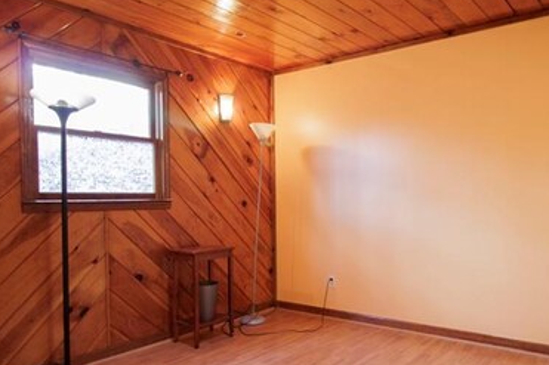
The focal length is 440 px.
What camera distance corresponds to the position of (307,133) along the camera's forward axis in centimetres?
447

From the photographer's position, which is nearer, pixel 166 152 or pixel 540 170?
pixel 540 170

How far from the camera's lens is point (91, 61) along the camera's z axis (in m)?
3.44

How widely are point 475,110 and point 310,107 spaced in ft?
5.47

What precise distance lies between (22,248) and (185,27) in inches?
76.1

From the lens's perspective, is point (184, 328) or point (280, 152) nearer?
point (184, 328)

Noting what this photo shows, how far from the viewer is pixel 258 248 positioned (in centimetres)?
453

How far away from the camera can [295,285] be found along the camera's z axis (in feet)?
14.8

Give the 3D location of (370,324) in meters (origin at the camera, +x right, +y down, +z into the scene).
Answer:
(0.89, 1.30, 3.86)

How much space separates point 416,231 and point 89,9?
2.91 meters

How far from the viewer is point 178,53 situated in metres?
3.97

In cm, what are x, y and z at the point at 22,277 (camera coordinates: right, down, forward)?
(-155, 61, 301)

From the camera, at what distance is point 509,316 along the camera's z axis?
303 cm

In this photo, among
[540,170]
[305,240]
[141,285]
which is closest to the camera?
[540,170]

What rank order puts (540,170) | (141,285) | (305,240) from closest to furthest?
(540,170) → (141,285) → (305,240)

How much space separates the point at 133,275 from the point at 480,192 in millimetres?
2756

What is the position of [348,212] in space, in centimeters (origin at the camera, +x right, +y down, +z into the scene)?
(71, 29, 411)

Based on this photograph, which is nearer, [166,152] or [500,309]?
[500,309]

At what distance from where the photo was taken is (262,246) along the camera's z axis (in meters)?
4.59

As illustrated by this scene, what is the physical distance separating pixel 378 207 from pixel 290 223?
1048mm

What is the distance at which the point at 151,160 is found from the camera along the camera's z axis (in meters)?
3.79

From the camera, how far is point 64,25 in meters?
3.30

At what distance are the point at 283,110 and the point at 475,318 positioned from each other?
9.07 feet
